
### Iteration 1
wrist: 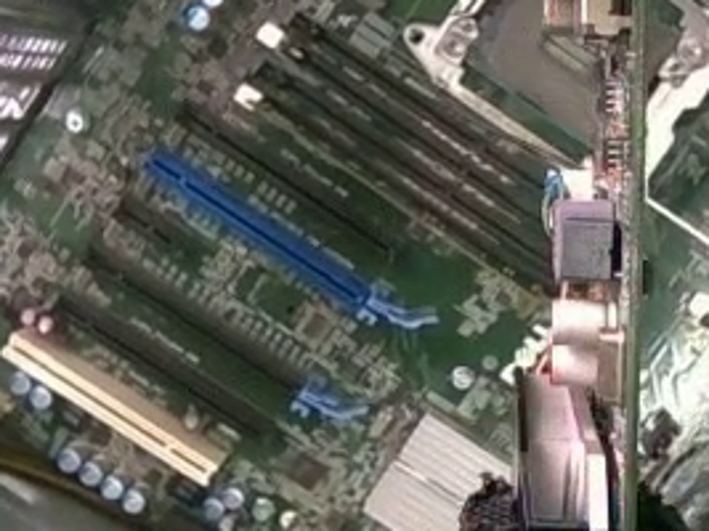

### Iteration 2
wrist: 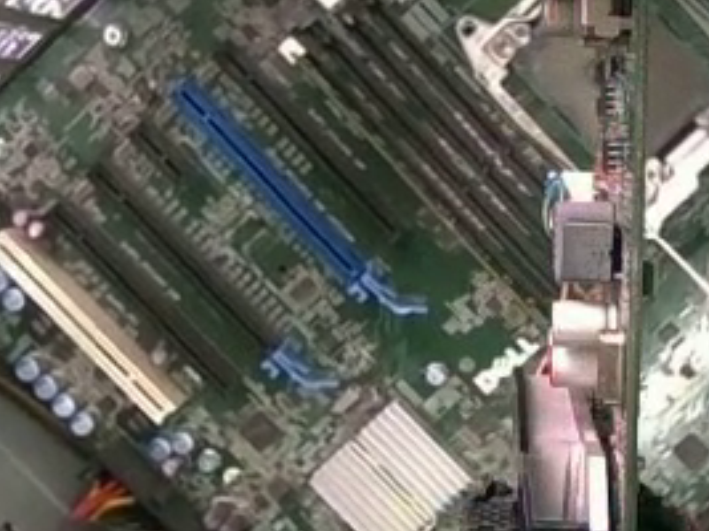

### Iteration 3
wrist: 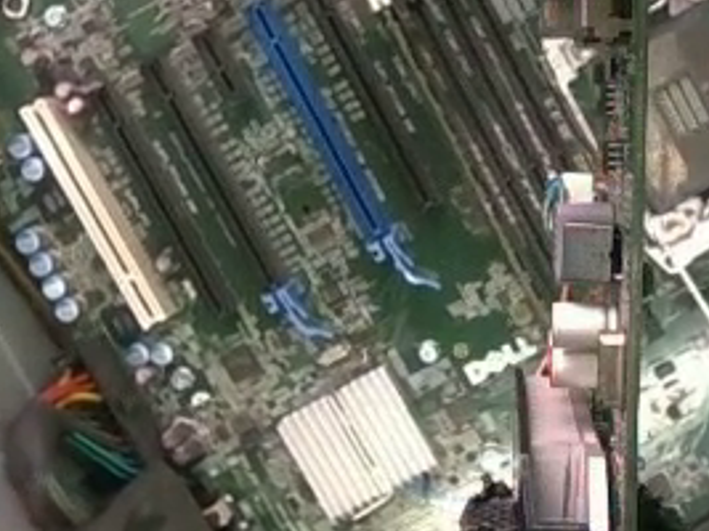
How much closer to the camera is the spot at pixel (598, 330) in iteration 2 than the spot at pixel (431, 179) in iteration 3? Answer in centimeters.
22.0 cm
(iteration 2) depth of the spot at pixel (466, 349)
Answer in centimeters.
~38.1 cm
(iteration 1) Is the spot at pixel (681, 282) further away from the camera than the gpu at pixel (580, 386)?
yes
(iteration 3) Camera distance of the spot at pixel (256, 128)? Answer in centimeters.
~37.5 cm
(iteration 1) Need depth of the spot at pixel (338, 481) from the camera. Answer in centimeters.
~39.6 cm
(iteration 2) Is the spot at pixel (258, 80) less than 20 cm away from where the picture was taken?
no
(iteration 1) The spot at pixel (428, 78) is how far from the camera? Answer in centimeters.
~36.7 cm
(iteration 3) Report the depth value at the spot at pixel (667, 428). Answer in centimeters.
~37.4 cm
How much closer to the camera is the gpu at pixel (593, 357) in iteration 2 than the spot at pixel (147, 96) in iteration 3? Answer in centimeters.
22.9 cm
